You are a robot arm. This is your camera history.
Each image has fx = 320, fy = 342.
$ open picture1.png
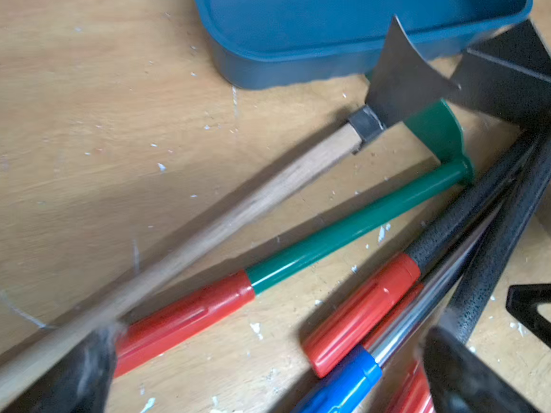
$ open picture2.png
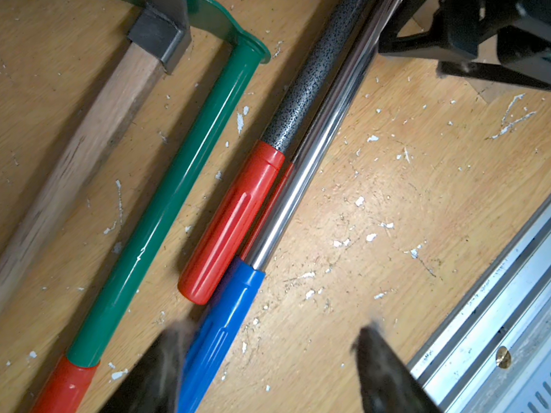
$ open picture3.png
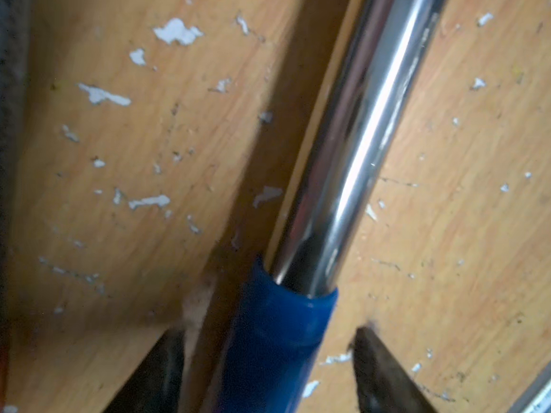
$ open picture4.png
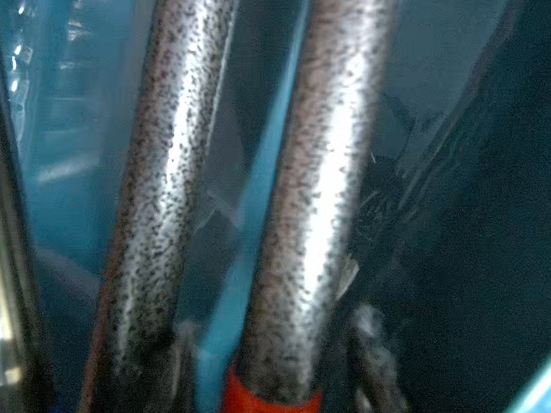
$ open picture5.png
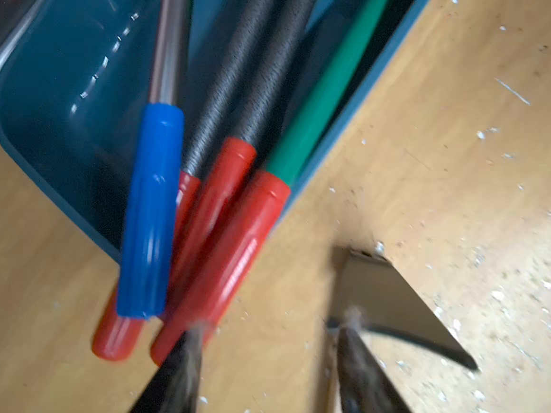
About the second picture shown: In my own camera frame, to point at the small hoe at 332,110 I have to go up.
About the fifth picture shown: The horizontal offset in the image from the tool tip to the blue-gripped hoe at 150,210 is 6 cm left.
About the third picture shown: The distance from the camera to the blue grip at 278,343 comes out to 8 cm.
